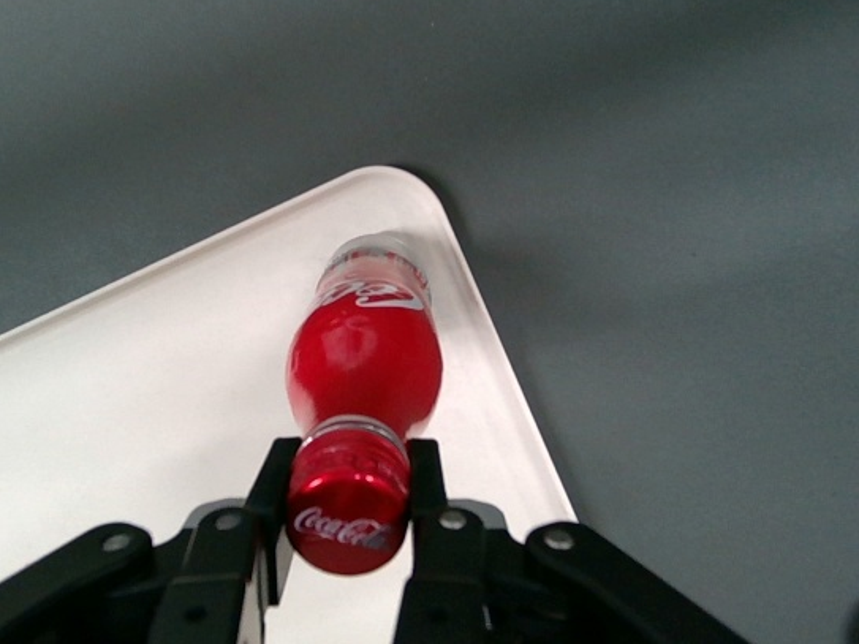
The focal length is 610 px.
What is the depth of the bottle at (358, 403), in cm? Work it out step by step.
Actual span ≈ 4.3 cm
Endpoints: (291, 403), (434, 403)
Span in pixels = 434 - 291 = 143 px
Distance from the camera = focal length × actual span / span in pixels = 610 × 4.3 / 143 = 18.3 cm
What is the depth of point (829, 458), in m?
0.30
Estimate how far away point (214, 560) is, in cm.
9.7
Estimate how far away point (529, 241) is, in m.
0.30
